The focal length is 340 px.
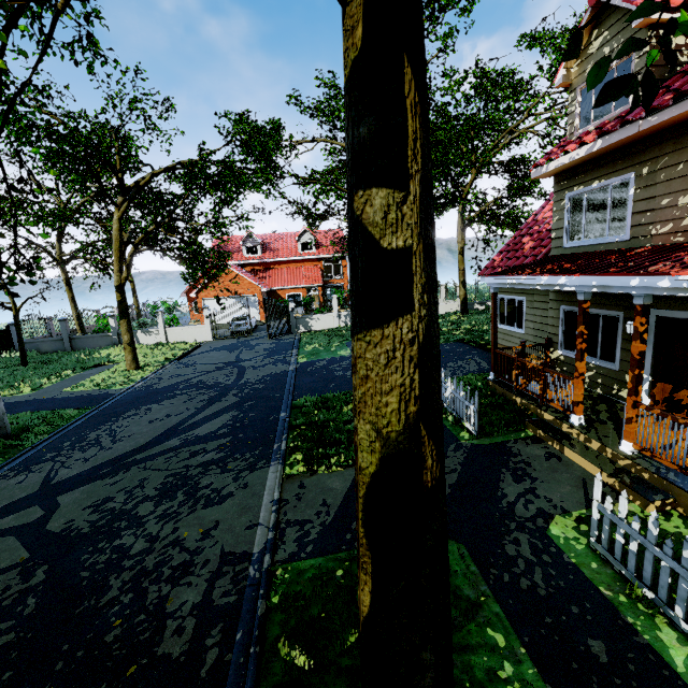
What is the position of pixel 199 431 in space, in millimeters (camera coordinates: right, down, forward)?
(-4111, 2491, 9781)

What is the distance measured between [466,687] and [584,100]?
38.1 feet

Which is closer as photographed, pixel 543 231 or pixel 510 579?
pixel 510 579

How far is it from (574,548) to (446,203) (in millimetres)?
26104

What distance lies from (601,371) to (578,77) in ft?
23.9

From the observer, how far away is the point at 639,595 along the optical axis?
13.1ft

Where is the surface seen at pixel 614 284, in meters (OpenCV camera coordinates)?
(4.53, -1.00, 5.77)

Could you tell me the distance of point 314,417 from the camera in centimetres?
978

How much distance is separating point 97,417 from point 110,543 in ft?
24.3

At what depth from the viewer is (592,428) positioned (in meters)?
6.98

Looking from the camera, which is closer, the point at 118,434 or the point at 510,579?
the point at 510,579

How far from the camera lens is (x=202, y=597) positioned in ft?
15.0

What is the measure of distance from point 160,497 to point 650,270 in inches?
375

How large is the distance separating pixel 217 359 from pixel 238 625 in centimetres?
1609

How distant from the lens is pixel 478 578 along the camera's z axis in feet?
14.4

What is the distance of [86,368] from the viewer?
742 inches

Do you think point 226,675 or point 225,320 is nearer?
point 226,675

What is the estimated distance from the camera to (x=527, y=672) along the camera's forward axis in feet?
11.0

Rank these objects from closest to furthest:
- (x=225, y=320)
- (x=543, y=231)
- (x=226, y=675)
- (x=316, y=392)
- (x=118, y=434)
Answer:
(x=226, y=675)
(x=118, y=434)
(x=316, y=392)
(x=543, y=231)
(x=225, y=320)

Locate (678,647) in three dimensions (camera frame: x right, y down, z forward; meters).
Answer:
(3.36, 3.05, 3.45)

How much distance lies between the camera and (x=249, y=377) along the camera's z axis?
14891 millimetres

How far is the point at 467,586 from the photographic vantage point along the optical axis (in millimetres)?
4309

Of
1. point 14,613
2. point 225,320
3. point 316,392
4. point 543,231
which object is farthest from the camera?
point 225,320
